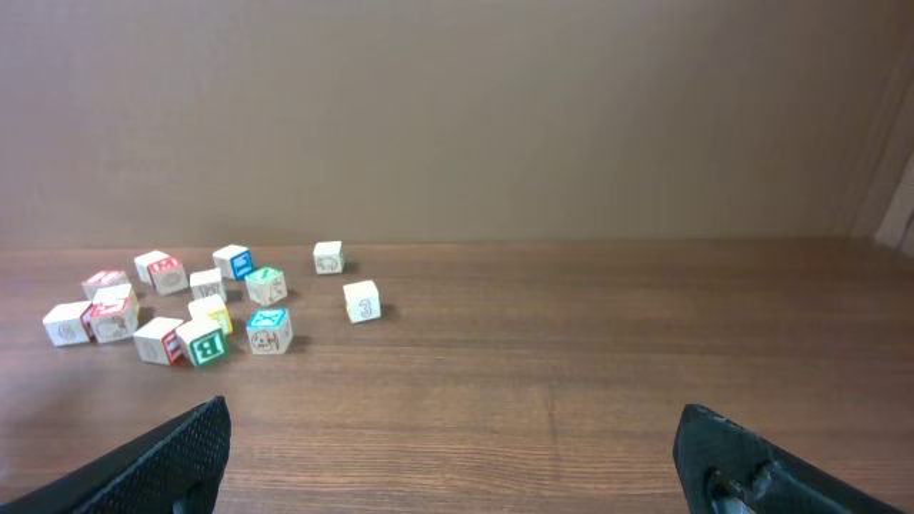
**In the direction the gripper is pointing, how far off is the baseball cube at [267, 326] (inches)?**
10.8 in.

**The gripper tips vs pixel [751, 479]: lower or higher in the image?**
Higher.

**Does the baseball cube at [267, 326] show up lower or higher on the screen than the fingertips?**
Higher.

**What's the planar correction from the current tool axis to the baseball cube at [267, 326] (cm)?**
Left by 16.5 cm, down by 15.5 cm.

